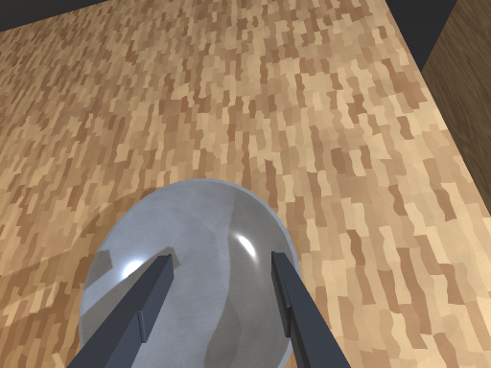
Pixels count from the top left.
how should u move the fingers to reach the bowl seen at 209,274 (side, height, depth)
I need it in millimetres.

left: 18, down: 56, forward: 75

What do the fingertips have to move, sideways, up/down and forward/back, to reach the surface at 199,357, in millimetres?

left: 22, down: 101, forward: 31

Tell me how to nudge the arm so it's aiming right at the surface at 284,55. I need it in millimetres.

right: 75, up: 175

